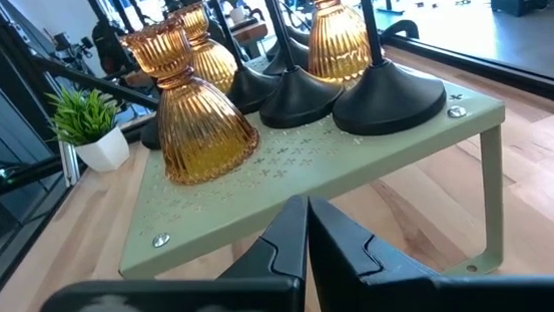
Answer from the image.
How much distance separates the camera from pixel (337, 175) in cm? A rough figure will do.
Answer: 17 centimetres
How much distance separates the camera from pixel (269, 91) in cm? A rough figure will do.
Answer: 29 centimetres
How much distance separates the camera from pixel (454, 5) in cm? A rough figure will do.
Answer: 356 centimetres
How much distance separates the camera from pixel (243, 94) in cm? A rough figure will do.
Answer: 31 centimetres
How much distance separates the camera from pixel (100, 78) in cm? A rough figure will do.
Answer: 70 centimetres
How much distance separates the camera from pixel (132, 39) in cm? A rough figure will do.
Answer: 19 centimetres
